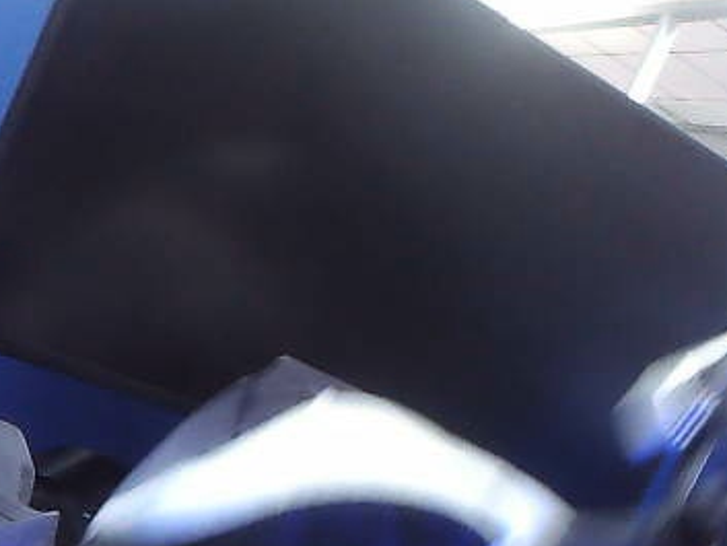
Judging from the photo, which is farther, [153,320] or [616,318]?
[616,318]

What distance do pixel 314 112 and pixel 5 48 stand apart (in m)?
0.249

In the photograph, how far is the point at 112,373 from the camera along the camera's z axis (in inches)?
25.59

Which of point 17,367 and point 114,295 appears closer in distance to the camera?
point 114,295

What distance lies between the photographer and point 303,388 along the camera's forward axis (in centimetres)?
65.9

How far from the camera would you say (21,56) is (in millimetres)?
715

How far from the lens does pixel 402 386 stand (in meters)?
0.734

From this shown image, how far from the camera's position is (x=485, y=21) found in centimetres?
68.1

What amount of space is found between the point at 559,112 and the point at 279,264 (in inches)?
9.64

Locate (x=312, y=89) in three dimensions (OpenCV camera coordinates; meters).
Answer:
(-0.036, -0.126, 0.649)

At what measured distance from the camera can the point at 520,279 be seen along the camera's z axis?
2.449 ft

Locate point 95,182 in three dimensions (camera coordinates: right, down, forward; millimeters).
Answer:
(-176, -59, 613)

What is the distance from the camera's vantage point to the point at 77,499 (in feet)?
2.160

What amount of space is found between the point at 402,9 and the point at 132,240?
0.245 metres

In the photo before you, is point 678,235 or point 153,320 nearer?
point 153,320

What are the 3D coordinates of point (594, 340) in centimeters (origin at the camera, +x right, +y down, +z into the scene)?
(19.3, 5.7, 78.7)

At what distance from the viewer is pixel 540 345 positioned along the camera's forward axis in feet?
2.521

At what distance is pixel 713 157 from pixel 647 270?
0.106 meters

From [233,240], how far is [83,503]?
0.216m

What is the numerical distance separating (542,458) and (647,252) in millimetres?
195

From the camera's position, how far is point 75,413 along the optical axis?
0.782 m
